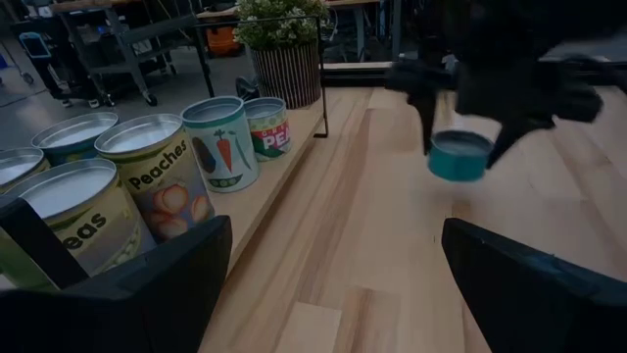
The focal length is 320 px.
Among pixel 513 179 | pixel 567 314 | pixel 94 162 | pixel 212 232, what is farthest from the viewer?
pixel 513 179

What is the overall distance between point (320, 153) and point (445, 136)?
0.187 m

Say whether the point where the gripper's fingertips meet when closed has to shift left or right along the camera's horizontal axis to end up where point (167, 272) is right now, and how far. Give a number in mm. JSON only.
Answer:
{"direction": "left", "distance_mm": 41}

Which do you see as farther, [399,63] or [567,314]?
[399,63]

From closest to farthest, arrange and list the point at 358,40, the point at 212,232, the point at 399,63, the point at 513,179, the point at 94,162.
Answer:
the point at 212,232, the point at 94,162, the point at 399,63, the point at 513,179, the point at 358,40

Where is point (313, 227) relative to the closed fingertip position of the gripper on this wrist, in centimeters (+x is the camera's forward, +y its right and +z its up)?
(23.9, -1.2, -3.4)

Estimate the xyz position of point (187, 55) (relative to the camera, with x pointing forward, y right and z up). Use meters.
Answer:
(4.565, -1.851, 1.797)

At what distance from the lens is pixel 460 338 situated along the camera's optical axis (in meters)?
0.235

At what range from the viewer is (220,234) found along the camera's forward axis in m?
0.094

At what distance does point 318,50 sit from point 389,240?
0.401 metres

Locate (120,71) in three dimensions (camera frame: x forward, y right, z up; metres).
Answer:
(3.303, -2.044, 1.140)

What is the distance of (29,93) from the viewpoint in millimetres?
3789

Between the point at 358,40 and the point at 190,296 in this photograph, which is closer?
the point at 190,296

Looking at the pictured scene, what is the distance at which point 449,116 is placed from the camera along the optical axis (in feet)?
1.762

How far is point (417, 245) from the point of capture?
0.312m

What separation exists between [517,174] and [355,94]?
1.205 ft

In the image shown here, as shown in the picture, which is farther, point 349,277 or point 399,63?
point 399,63

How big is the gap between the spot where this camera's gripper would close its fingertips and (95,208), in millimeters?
153

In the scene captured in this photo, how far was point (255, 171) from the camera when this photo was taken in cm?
35.2

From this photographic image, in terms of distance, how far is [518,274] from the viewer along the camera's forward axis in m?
0.074

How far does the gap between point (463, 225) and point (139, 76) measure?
12.781ft

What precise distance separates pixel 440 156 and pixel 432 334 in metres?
0.176

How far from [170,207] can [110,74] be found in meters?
4.093

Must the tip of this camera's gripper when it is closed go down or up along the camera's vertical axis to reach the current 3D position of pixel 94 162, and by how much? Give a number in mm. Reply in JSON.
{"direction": "up", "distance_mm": 31}

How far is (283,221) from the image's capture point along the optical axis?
36.3 centimetres

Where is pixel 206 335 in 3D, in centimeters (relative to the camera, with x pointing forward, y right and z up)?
(25.7, -8.9, -12.8)

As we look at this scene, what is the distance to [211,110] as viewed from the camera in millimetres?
324
